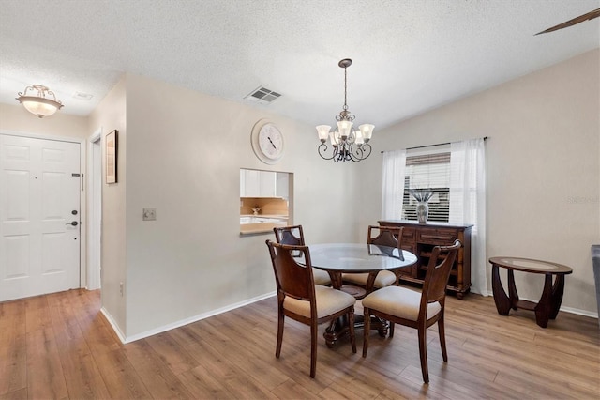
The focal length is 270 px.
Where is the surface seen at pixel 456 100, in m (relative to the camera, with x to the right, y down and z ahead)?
(2.27, -1.45, 3.96)

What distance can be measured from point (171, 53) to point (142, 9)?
1.48ft

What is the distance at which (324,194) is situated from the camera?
4.47 m

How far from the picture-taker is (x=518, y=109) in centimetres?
350

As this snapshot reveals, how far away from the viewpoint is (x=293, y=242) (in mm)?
3273

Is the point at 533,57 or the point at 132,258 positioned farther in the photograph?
the point at 533,57

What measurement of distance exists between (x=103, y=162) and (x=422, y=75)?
12.3 feet

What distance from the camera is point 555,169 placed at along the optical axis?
3.25m

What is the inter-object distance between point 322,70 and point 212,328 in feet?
9.35

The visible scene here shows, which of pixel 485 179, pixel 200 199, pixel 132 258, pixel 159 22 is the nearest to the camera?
pixel 159 22

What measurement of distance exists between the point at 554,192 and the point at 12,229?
6.60m

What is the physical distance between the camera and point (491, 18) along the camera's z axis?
2.31 m

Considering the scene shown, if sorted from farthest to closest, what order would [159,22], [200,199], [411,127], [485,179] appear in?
[411,127] > [485,179] > [200,199] > [159,22]

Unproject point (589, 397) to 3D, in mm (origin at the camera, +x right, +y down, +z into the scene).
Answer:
(1863, 1271, 1756)

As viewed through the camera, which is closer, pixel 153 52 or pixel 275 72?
pixel 153 52

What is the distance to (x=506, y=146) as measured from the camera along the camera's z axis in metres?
3.58

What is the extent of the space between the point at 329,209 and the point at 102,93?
3.35 metres

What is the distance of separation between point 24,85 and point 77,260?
230cm

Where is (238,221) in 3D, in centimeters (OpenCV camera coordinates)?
(-74, 25, 329)

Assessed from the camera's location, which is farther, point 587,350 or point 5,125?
point 5,125

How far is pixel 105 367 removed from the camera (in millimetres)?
2076

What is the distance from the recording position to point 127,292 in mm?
2459

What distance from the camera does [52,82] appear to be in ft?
8.80
